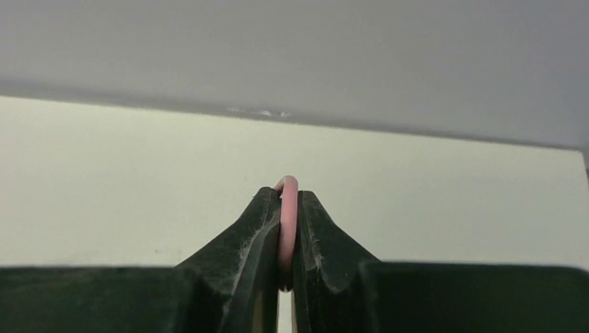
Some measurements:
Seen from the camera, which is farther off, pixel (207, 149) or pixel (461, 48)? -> Pixel (207, 149) is the more distant one.
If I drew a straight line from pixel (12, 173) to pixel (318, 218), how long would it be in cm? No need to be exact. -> They're about 63 cm apart.
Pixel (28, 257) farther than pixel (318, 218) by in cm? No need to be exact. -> Pixel (28, 257) sits 42 cm further back.
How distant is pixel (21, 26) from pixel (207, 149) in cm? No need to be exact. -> Roughly 27 cm.
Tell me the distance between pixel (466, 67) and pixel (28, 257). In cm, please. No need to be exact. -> approx 58 cm
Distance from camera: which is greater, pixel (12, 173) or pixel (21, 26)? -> Pixel (12, 173) is the farther one.
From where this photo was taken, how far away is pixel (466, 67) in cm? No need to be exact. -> Approximately 43 cm.
